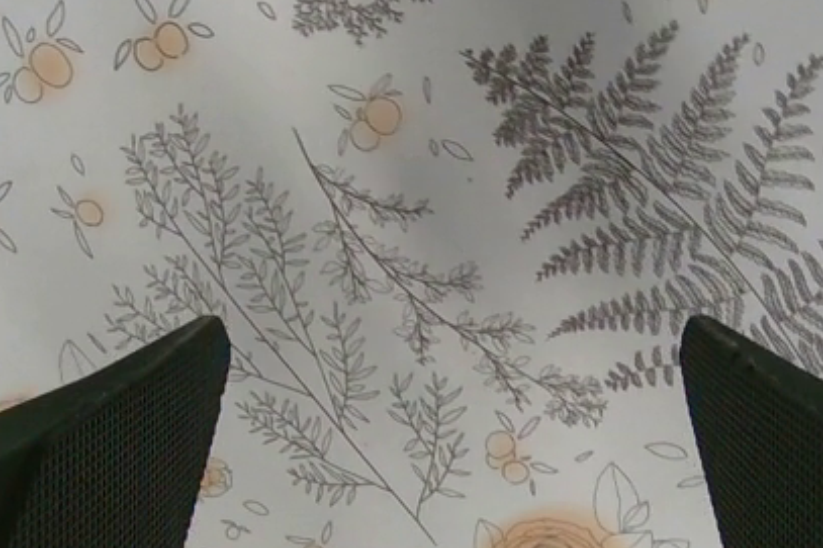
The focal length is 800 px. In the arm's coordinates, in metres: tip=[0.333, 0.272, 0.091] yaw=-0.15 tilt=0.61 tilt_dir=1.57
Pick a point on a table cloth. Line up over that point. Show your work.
Table cloth: pixel (447, 61)
Going straight down, the gripper lands at: (483, 228)
Gap right in the picture ≈ -0.009 m
Gap up in the picture ≈ 0.045 m
Picture right, in the arm's axes = (cos(yaw), sin(yaw)) = (cos(-0.15), sin(-0.15)) = (0.989, -0.149)
Picture up, in the arm's axes = (-sin(yaw), cos(yaw)) = (0.149, 0.989)
Move = gap right × picture right + gap up × picture up = -0.009 × (0.989, -0.149) + 0.045 × (0.149, 0.989) = (-0.002, 0.046) m
Target = tip + move = (0.333, 0.272) + (-0.002, 0.046) = (0.331, 0.318) m
Distance to move = √((-0.002)² + 0.046²) = 0.046 m
Lined up before the move (within 0.02 m)? 0.046 ≥ 0.02, so no
